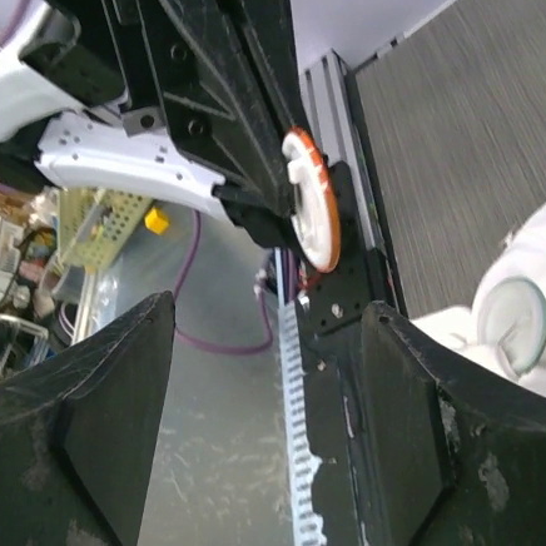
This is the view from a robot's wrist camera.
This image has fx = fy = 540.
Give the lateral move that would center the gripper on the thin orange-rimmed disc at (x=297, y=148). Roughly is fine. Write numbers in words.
One centimetre right

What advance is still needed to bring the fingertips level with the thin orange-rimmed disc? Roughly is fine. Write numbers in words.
Four centimetres

